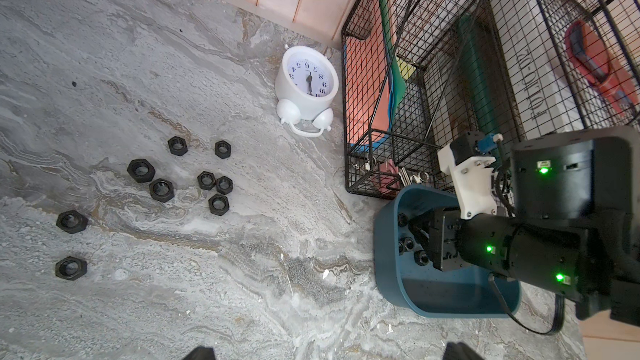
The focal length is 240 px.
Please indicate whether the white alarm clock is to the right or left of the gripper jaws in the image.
Left.
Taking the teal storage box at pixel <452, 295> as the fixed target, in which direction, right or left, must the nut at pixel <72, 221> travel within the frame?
Right.
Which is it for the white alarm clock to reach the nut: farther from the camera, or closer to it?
Closer.
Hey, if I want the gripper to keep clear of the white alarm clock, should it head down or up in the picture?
Down.
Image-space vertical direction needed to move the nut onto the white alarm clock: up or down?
Up.
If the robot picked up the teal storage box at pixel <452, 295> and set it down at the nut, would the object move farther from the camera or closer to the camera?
Closer.
